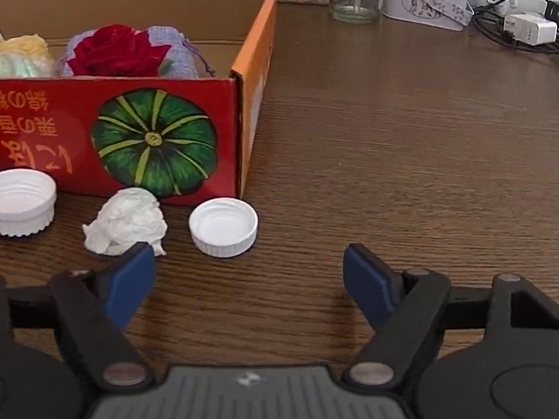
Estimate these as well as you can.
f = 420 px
- For the white tissue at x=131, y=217, the stationary target, which direction must the white cap at x=222, y=225 be moved horizontally in the image?
- Left.
- Is the white cap at x=222, y=225 too wide to be grasped by fingers that can open only to 1 cm?
- Yes.
- Locate the red rose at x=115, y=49 first; is the white cap at x=222, y=225 on its left or right side in the image?
- Right.
- Which way does the box at x=185, y=136 have to go in the picture to reach the red rose? Up or down?
- Up.
- Could you work out how the white tissue at x=131, y=217 must move to reach the box at x=185, y=136, in terms of the camera's left/right, up/down and forward/back?
- 2.3 cm right, then 3.4 cm up, then 0.5 cm forward.
- In the image, going from the box at x=185, y=136 to the white cap at x=222, y=225, is the direction up or down?
- Down.
